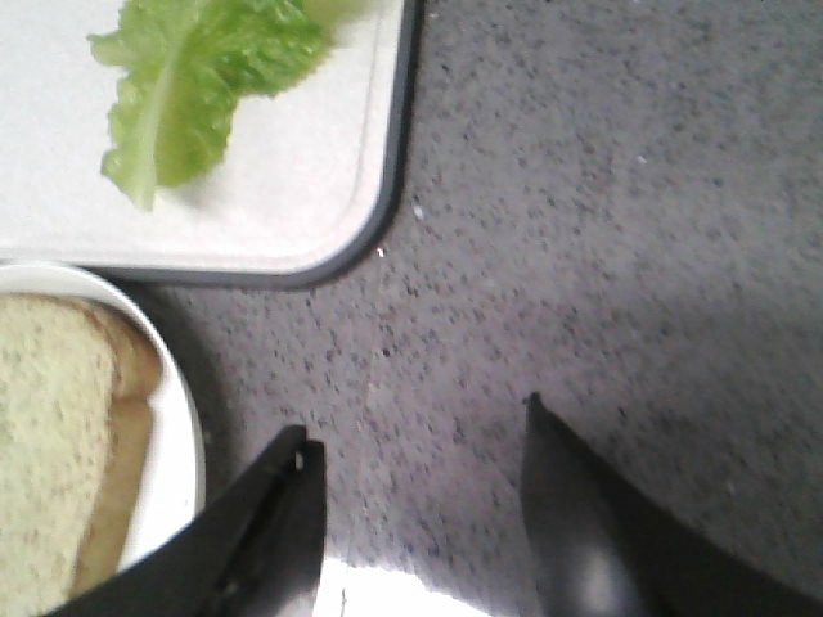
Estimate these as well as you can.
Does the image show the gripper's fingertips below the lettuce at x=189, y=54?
yes
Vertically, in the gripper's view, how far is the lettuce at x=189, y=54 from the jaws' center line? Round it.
up: 7 centimetres
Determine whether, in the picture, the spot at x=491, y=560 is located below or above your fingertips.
below
